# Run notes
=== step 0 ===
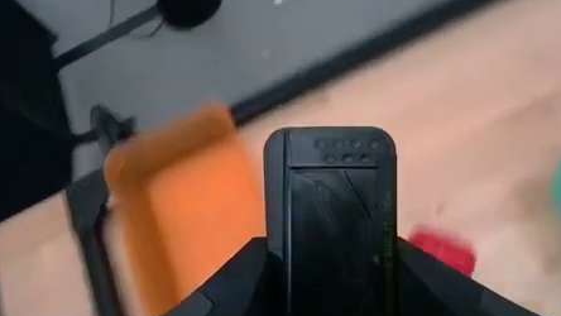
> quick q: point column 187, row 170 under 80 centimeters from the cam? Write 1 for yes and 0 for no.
1
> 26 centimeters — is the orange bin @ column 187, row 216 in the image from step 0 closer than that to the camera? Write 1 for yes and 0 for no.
0
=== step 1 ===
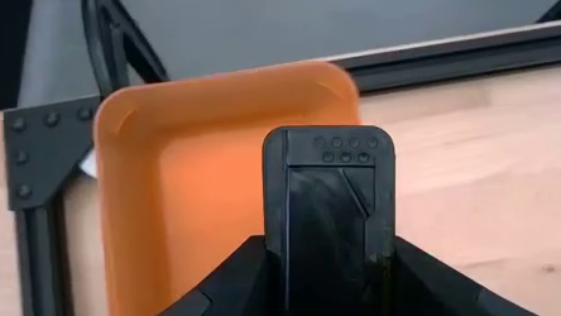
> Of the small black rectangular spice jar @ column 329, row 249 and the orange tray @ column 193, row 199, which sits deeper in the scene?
The orange tray.
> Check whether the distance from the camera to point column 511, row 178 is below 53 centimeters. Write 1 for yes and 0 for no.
1
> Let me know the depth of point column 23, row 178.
23.2 centimeters.
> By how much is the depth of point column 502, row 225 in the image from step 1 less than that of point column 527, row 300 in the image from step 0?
8.7 centimeters.
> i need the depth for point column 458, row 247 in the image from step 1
23.8 centimeters.
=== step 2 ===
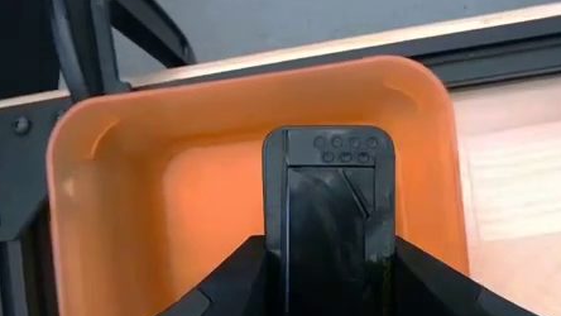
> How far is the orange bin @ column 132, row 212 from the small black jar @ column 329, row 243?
10.5 centimeters.
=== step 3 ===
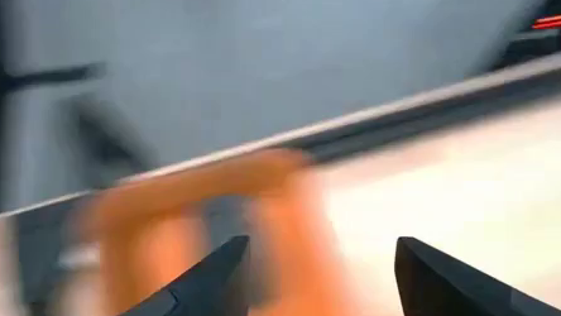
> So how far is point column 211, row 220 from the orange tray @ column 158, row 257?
4.3 centimeters.
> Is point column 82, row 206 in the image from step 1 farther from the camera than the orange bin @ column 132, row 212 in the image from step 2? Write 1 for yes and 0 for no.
1
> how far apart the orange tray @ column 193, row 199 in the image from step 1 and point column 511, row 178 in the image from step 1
19.2 centimeters.
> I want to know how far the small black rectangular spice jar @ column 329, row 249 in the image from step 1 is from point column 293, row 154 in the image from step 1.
2.3 centimeters.
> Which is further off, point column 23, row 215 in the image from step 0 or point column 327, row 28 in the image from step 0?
Point column 327, row 28 in the image from step 0.
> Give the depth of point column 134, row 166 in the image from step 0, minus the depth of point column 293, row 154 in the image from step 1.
31.6 centimeters.
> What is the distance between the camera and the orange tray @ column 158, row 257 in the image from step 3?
27.1 centimeters.
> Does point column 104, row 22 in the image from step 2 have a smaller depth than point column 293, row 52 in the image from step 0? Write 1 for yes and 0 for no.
1
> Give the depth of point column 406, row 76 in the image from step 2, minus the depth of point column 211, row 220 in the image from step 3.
-16.6 centimeters.
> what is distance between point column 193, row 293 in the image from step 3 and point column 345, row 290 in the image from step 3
20.7 centimeters.
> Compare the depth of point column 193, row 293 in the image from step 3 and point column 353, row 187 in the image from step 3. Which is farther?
Point column 353, row 187 in the image from step 3.
